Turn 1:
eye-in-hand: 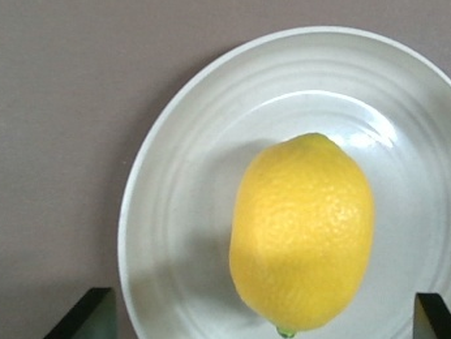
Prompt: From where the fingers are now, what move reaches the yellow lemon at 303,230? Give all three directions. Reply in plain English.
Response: The gripper-frame move from the fingertips to the yellow lemon at 303,230 is 0.012 m right, 0.020 m up and 0.031 m forward.

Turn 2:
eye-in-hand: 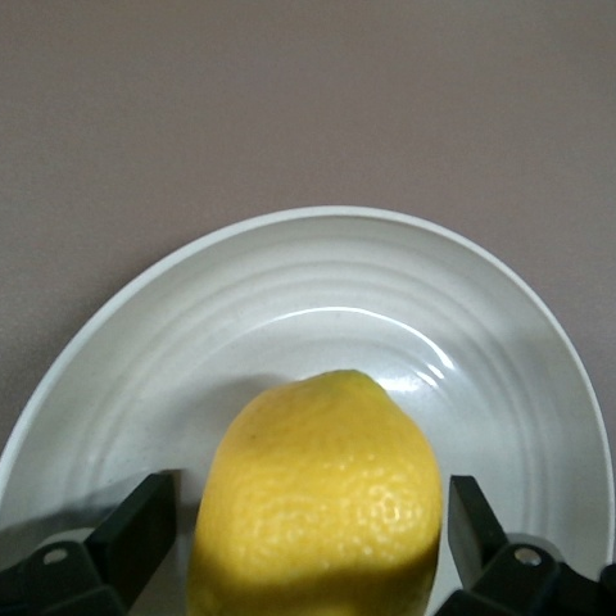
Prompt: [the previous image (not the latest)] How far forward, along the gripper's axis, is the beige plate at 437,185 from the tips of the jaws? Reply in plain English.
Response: Looking down the gripper's axis, the fingertips are behind the beige plate at 437,185 by 0.109 m.

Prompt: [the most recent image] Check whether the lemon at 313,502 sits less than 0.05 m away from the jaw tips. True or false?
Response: False

